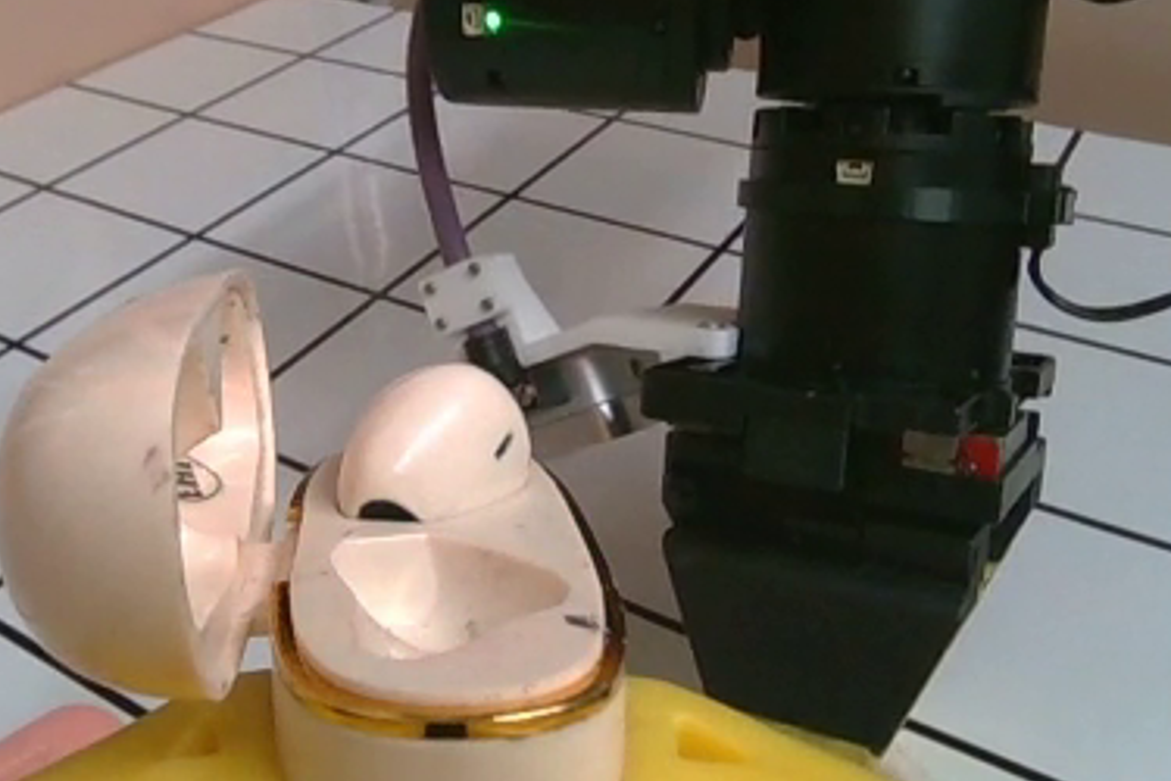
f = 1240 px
To get the earbud at pixel (441, 442) sliding away from the lid at pixel (138, 551), which side of it do I hit, left or right, camera view?
Left.
Taking x as the pixel column, increasing rightward, which object would argmin over x return: the earbud at pixel (441, 442) or the lid at pixel (138, 551)?
The lid.
